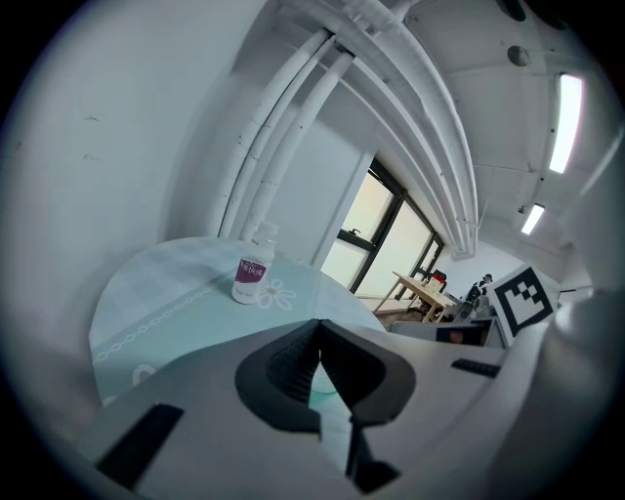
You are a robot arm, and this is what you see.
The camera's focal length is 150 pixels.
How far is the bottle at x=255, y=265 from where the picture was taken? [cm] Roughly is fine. 29cm.
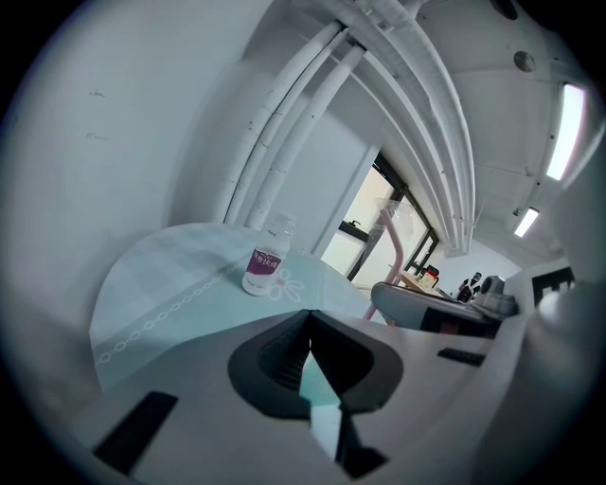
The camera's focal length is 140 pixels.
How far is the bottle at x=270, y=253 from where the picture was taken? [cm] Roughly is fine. 27cm.
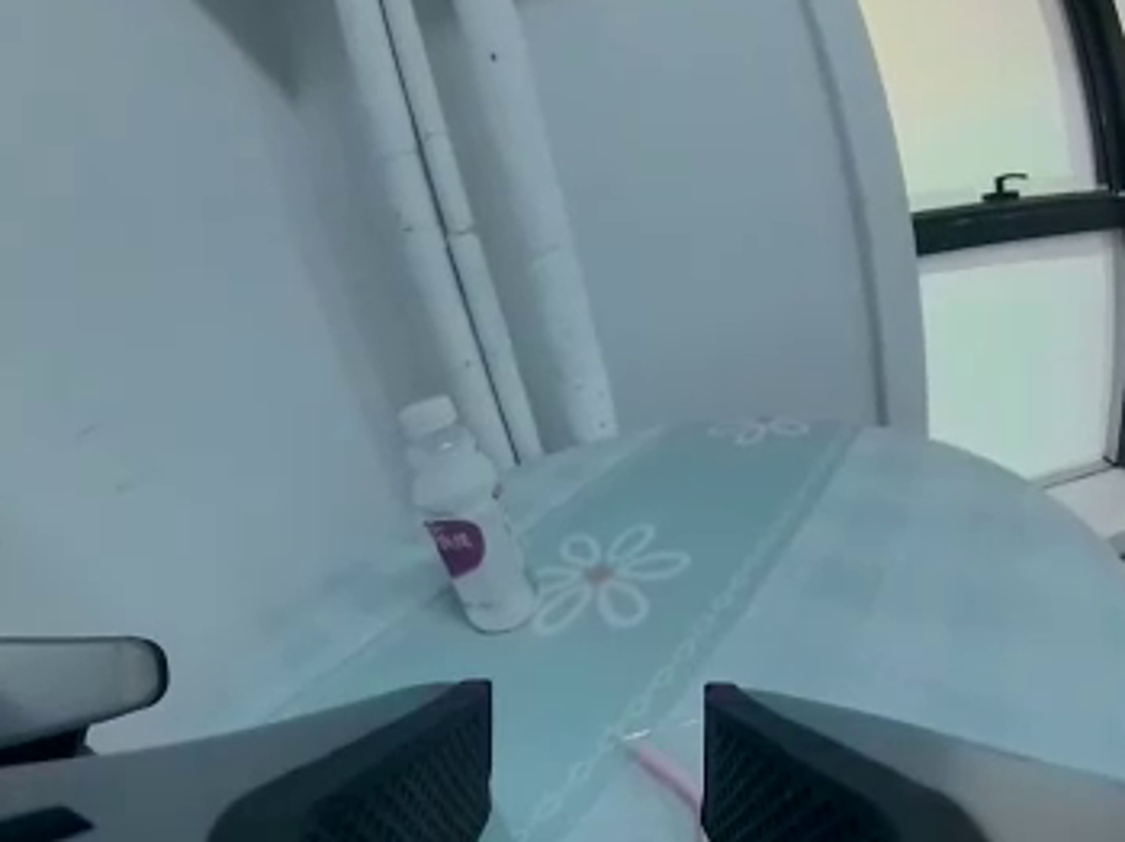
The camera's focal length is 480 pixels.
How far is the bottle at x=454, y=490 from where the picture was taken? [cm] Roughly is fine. 34cm.
